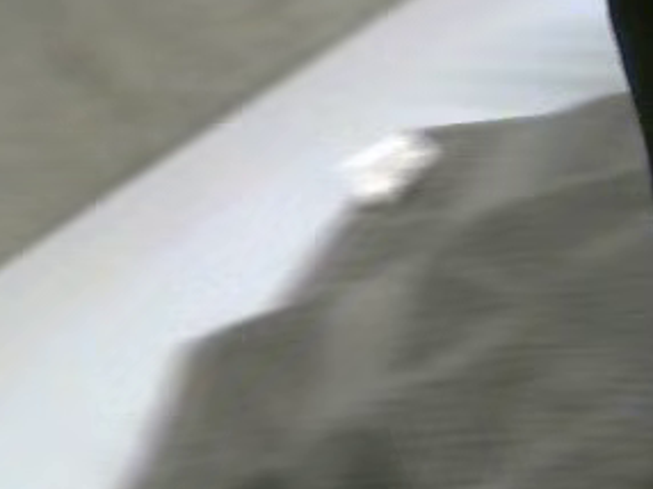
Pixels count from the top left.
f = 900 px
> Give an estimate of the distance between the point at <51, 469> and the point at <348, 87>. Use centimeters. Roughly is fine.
It's about 39 centimeters.
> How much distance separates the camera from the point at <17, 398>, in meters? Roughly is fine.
Approximately 0.48 meters.
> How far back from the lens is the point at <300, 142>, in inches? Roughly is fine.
Depth: 25 inches.
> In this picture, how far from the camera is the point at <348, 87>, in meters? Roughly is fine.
About 0.69 meters from the camera.
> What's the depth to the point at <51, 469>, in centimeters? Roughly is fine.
Somewhere near 41 centimeters.
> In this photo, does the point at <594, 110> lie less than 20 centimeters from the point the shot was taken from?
no
